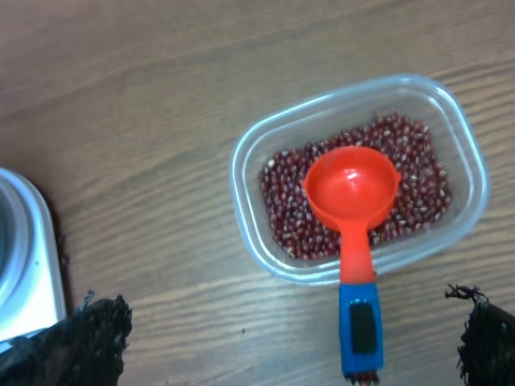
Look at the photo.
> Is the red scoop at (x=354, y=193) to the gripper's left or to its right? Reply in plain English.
In this image, the red scoop at (x=354, y=193) sits on the gripper's right.
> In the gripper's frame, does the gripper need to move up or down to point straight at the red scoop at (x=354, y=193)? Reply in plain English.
In gripper coordinates, pointing straight at the red scoop at (x=354, y=193) requires the gripper to move down.
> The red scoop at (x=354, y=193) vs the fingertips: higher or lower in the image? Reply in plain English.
In the image, the red scoop at (x=354, y=193) appears higher than the fingertips.
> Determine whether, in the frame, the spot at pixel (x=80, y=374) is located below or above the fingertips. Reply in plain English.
The spot at pixel (x=80, y=374) appears below the fingertips in the frame.
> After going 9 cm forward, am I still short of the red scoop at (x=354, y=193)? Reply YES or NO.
YES
